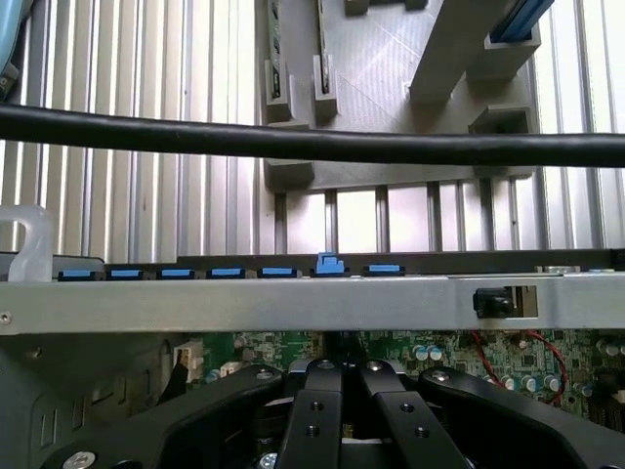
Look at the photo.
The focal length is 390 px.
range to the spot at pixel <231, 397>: 95 millimetres
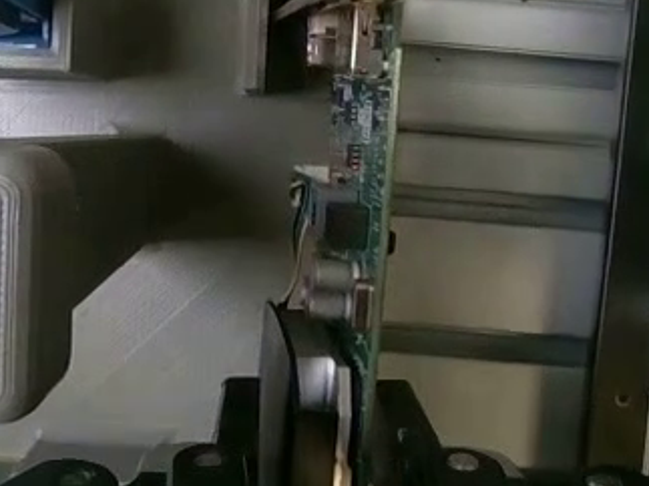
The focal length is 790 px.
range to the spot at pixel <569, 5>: 222 millimetres
